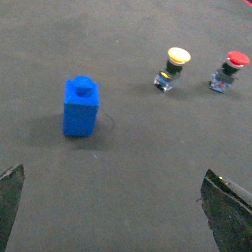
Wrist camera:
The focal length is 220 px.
Estimate how far the yellow-capped push button at pixel <173, 67> sits to the left or right of the gripper tips. Give it in centimetres.
right 14.0
Q: how far are the fingertips from the red-capped push button at pixel <229, 70> in centimetres?
44.4
In the approach direction, what's the distance between the fingertips and the yellow-capped push button at pixel <173, 67> in centimetres?
32.8
